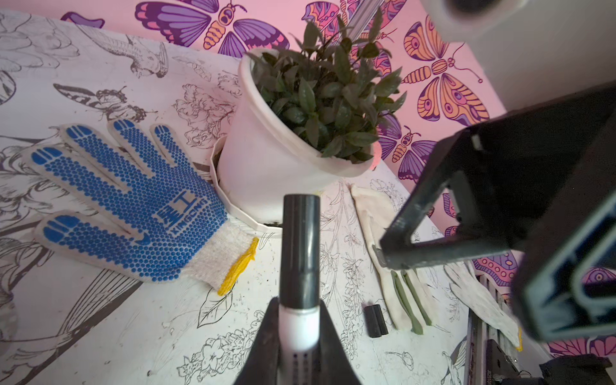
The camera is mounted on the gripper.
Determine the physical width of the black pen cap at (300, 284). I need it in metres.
0.012 metres
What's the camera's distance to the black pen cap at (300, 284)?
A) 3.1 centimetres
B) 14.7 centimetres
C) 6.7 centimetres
C
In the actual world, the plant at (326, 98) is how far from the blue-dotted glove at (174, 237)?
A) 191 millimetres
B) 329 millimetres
A
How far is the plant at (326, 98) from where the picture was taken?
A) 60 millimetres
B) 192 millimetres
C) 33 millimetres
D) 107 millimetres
B
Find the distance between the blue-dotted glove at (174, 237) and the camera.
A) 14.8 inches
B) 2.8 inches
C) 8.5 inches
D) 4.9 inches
C
